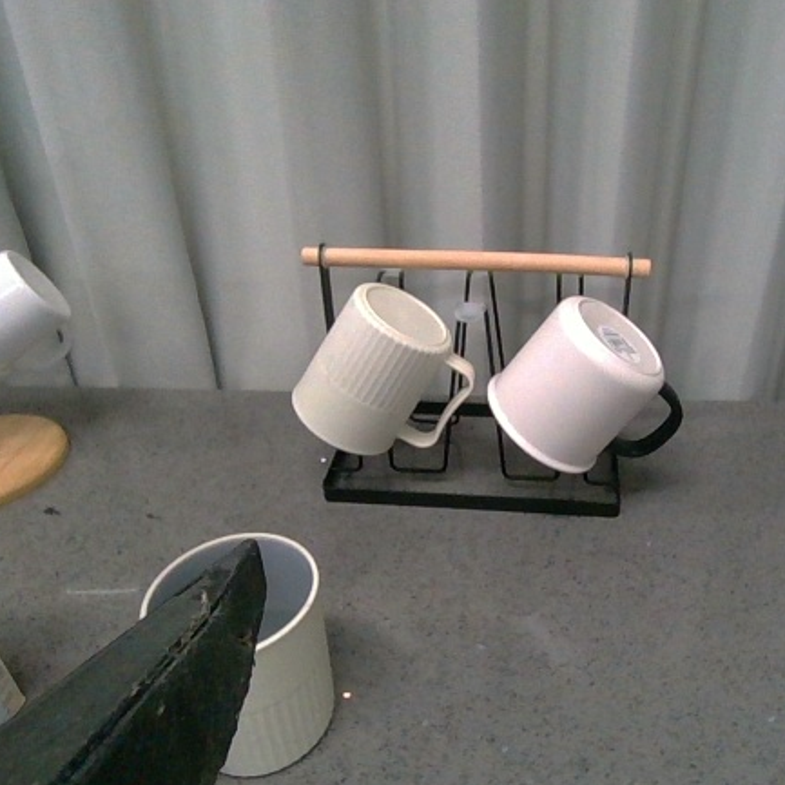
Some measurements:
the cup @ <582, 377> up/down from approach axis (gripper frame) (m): down by 0.145
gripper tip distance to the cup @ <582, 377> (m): 0.354
